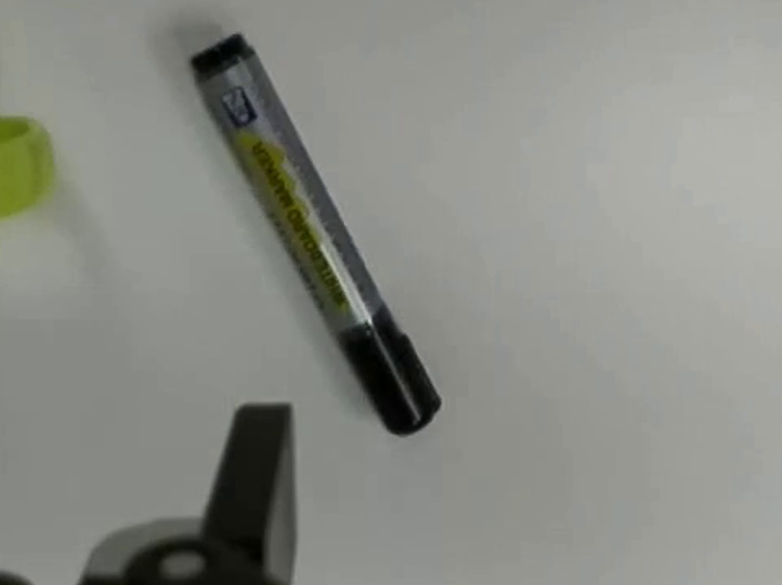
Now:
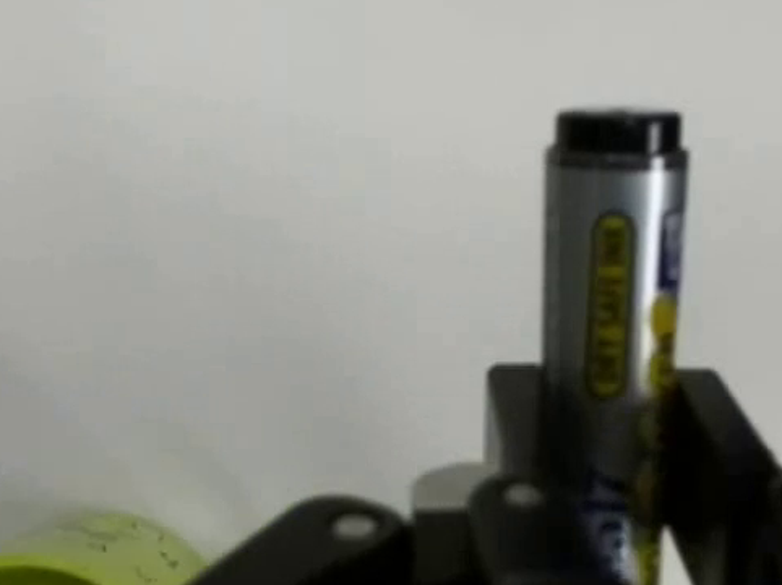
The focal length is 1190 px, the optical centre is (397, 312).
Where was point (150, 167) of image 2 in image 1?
out of view
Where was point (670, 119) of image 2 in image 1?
moved
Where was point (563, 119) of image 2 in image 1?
moved
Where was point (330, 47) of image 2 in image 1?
out of view
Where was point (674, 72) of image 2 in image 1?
out of view
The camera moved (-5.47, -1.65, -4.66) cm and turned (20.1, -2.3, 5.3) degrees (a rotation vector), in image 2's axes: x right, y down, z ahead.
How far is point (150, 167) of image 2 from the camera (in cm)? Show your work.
In image 1: out of view, so can't triangulate
Depth by eye ≈ 39.6 cm
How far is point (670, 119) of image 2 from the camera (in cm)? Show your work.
In image 1: it moved, so can't triangulate
Depth by eye ≈ 15.6 cm
